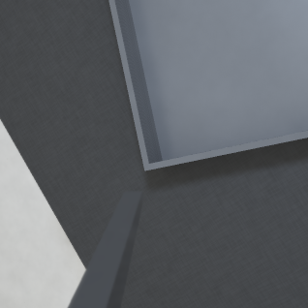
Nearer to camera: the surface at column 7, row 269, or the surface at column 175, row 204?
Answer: It's the surface at column 175, row 204.
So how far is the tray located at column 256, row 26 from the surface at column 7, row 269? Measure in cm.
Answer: Estimated: 137.1 centimetres.
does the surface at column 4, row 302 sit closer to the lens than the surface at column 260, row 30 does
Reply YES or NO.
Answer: NO
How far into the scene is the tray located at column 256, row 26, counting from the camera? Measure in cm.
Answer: Looks like 33.9 centimetres.
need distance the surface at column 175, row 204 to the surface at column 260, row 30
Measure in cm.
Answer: 19.1 centimetres or so.
